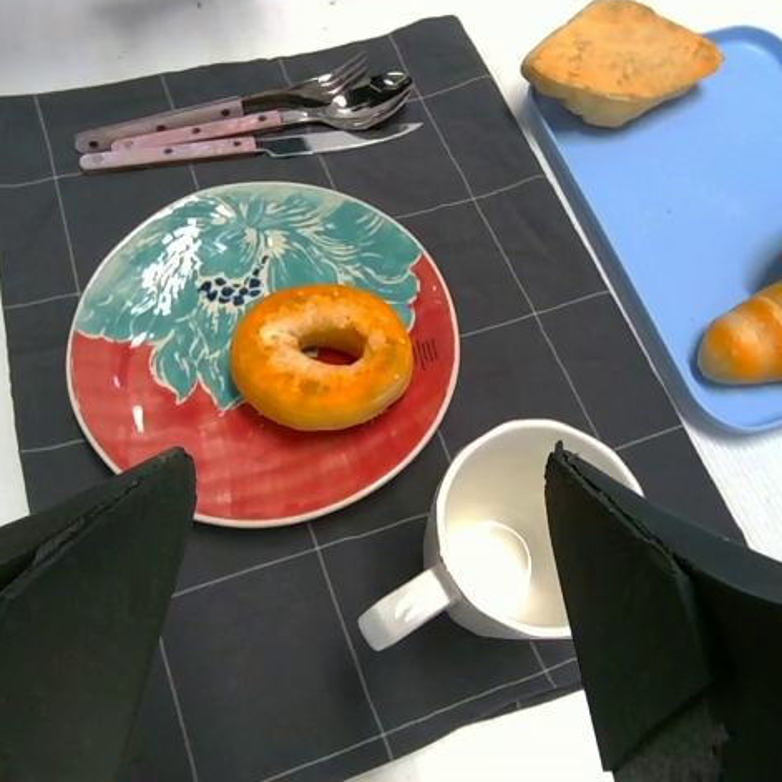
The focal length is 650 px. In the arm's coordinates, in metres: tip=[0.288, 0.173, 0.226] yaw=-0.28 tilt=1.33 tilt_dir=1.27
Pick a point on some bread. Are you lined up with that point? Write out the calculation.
Bread: at (616, 60)
Going straight down, the gripper lands at: (352, 595)
Offset right in the picture ~ 0.166 m
Offset up in the picture ~ 0.346 m
Picture right, in the arm's axes = (cos(yaw), sin(yaw)) = (cos(-0.28), sin(-0.28)) = (0.961, -0.276)
Picture up, in the arm's axes = (-sin(yaw), cos(yaw)) = (0.276, 0.961)
Move = offset right * picture right + offset up * picture up = 0.166 * (0.961, -0.276) + 0.346 * (0.276, 0.961) = (0.255, 0.287) m
Target = tip + move = (0.288, 0.173) + (0.255, 0.287) = (0.543, 0.460) m
Distance to move = sqrt(0.255**2 + 0.287**2) = 0.384 m
Lined up (within 0.02 m)? 0.384 >= 0.02, so no
